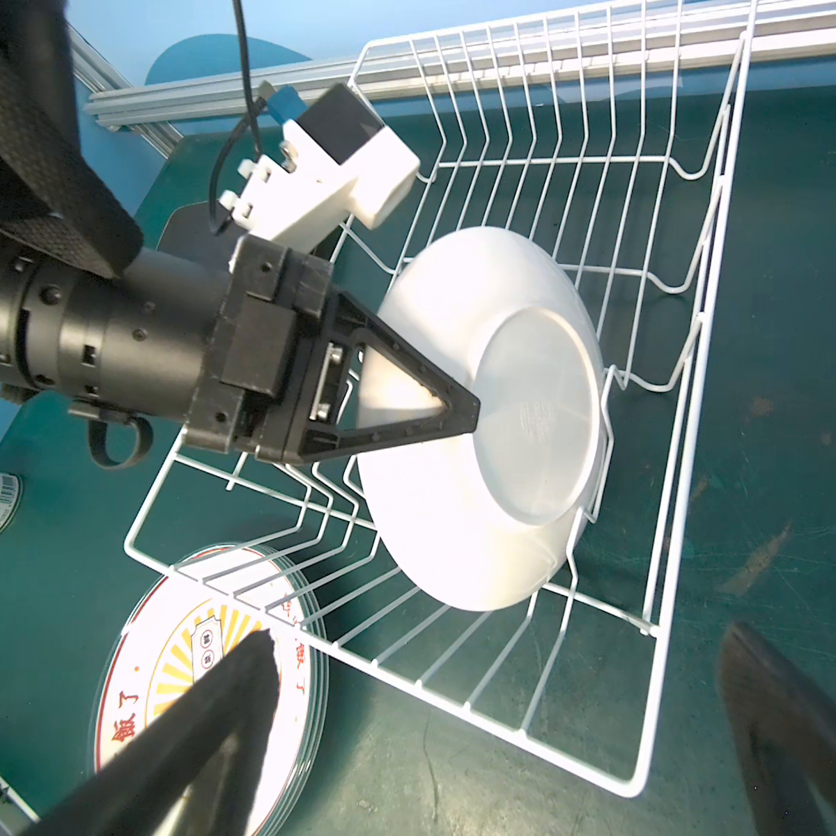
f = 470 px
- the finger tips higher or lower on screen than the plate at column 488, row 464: lower
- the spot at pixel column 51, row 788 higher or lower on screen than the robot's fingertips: lower
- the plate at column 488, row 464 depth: 23cm
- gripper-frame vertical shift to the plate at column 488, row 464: down: 5cm
